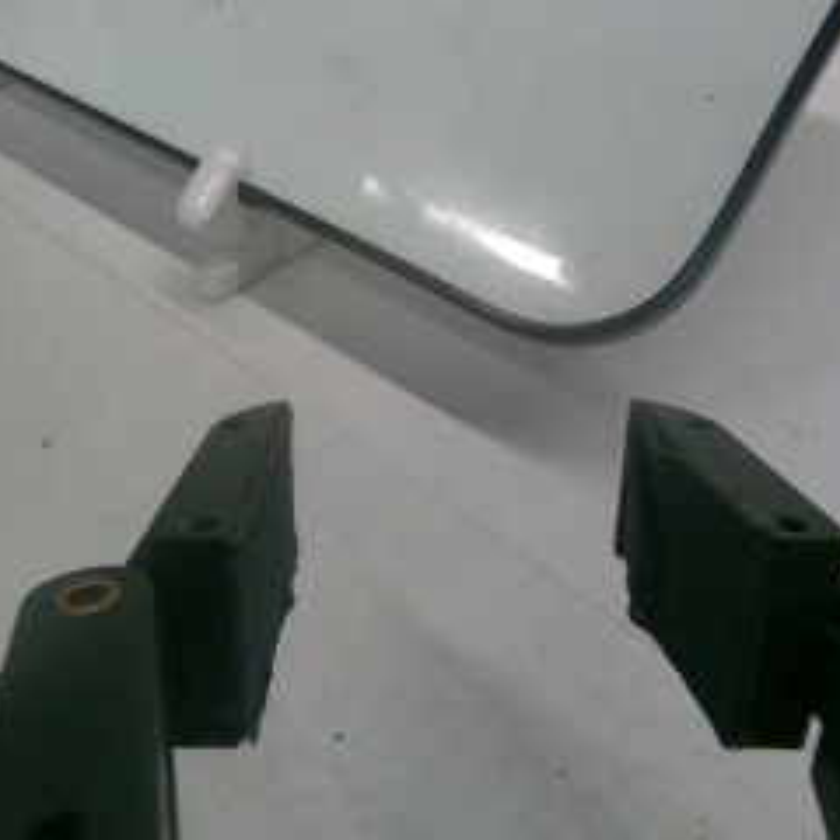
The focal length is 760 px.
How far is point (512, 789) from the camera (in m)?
0.129
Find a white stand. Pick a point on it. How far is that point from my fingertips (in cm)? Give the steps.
Where the fingertips would meet: pixel (451, 463), depth ≈ 11.2 cm
White stand: pixel (260, 239), depth ≈ 20.9 cm
Ahead = object depth - fingertip depth = 20.9 - 11.2 = 9.7 cm
Right of the fingertips ≈ -4.5 cm
Down from the fingertips ≈ -5.6 cm
Total distance = √(ahead² + right² + down²) = √(9.7² + (-4.5)² + (-5.6)²) = 12.1 cm
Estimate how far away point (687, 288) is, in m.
0.149
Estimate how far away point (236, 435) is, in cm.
9.1
